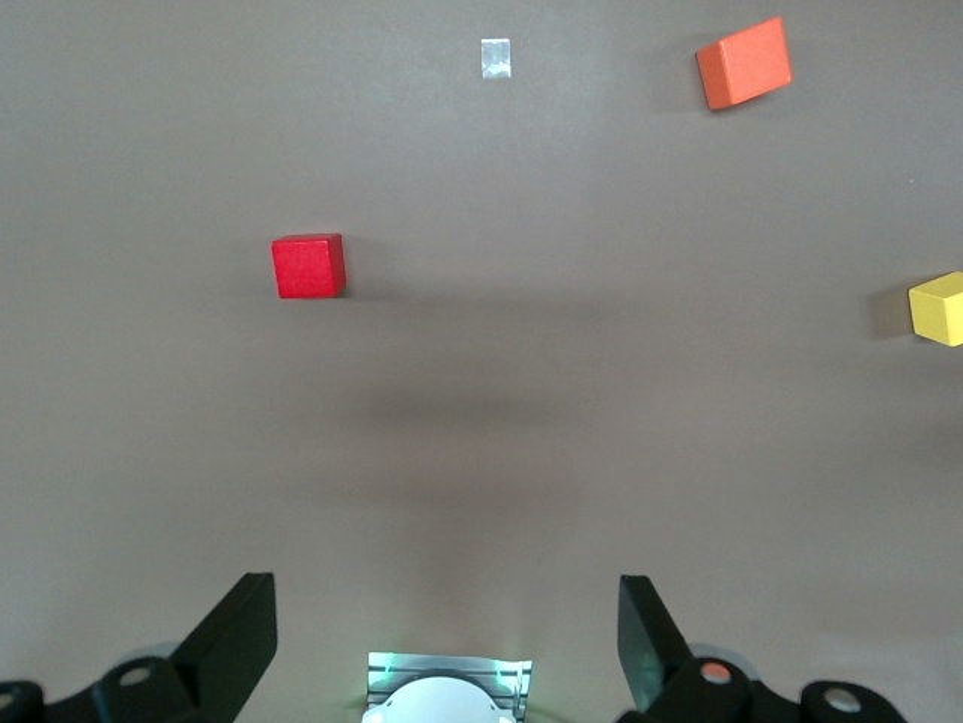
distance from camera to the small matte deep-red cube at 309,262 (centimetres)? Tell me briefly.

About 49.1 centimeters from the camera.

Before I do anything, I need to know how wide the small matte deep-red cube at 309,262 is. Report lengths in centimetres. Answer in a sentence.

It measures about 5.8 centimeters.

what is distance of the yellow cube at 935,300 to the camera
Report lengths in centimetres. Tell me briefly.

Roughly 53.3 centimeters.

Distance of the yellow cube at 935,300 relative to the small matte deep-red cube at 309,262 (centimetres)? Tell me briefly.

Roughly 56.5 centimeters.

